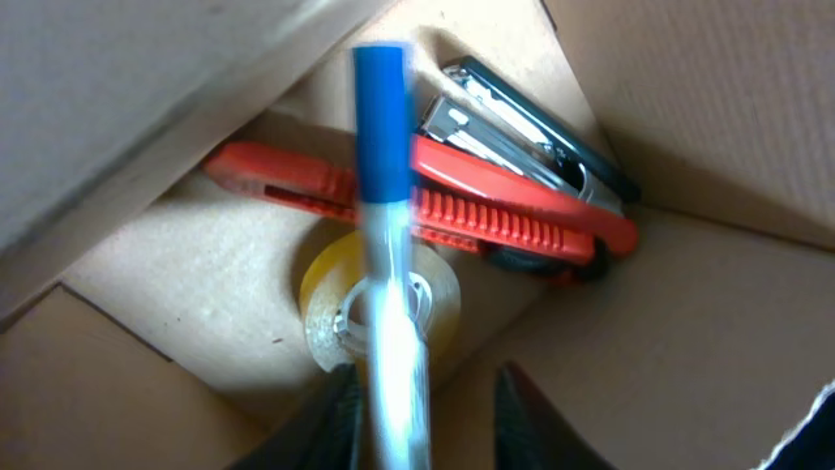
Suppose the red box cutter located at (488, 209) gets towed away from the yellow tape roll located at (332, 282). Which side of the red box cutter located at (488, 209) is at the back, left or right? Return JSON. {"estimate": "left"}
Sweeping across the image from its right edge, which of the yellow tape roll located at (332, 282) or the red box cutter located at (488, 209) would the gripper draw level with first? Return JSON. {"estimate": "the red box cutter"}
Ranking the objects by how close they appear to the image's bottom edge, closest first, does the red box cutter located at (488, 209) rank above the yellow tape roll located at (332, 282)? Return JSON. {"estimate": "no"}
